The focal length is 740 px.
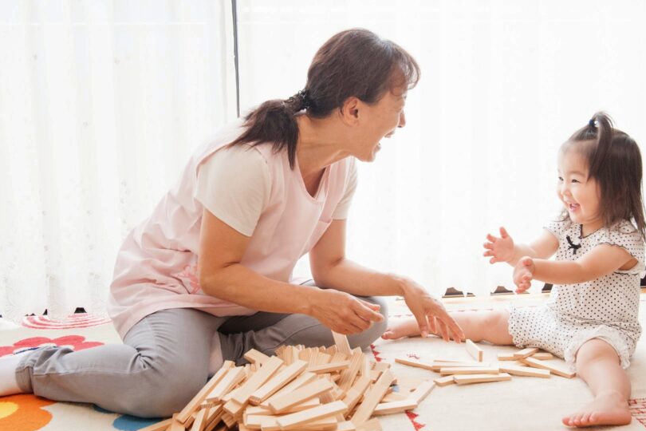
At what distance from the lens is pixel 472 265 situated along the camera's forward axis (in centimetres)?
287

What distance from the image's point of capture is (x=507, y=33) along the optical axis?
9.11 ft

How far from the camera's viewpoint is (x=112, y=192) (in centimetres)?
276

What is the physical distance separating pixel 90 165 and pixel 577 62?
1.87m

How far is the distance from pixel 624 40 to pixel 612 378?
1.54m

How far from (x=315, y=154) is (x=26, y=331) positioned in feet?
4.34

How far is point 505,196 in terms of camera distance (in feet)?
9.42

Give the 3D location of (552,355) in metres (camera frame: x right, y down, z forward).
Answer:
(0.67, 0.41, 2.15)

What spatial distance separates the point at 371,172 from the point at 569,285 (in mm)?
910

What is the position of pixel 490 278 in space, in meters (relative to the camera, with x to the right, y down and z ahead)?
(0.66, 0.25, 2.90)

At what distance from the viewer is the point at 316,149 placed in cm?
195

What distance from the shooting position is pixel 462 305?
282cm

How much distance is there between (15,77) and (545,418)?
2.11 meters

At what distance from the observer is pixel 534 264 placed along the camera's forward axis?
6.50ft

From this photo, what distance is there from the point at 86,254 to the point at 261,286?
1.17 m

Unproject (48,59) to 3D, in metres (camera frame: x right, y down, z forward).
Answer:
(-0.97, -0.55, 2.68)

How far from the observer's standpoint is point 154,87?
2.71 metres

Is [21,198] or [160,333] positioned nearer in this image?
[160,333]

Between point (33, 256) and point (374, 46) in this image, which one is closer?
point (374, 46)

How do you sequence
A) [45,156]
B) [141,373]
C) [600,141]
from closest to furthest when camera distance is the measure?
[141,373] < [600,141] < [45,156]

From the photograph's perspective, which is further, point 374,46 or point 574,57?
point 574,57

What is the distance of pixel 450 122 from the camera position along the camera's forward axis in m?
2.81

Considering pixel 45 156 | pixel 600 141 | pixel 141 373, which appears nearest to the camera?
pixel 141 373
